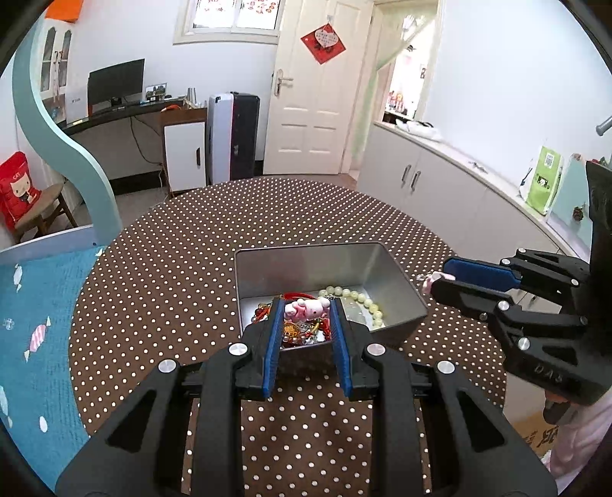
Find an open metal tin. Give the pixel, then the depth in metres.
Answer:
[306,263], 0.217 metres

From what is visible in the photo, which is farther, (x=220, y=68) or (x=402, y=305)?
(x=220, y=68)

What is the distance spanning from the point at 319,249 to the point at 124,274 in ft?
0.765

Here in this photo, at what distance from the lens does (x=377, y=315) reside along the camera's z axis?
0.748 feet

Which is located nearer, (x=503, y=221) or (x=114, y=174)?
(x=503, y=221)

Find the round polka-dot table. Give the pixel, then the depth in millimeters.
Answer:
[173, 286], 225 millimeters

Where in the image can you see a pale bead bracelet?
(362, 302)

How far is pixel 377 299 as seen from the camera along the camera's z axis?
0.235 m

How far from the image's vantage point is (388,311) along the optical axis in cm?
21.7

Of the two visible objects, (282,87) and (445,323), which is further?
(282,87)

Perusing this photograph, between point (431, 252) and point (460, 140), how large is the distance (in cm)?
129.4

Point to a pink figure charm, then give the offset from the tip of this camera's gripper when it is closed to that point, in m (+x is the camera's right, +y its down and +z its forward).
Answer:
(310, 309), offset (0.002, -0.001, -0.011)

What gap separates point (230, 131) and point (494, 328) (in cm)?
170.8

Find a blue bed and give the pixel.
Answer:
[34, 325]

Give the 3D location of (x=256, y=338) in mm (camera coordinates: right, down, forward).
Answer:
(-20, 37, 89)

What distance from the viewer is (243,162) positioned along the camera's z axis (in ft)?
5.386

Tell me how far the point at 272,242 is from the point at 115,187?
2.226 m

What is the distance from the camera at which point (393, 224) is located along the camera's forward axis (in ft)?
1.307

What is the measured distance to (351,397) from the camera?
0.064 m

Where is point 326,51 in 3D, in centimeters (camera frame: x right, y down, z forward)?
(17.4, -171.6, 153.3)

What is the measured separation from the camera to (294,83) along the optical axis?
5.481ft

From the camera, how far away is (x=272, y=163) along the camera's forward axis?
2.122 m
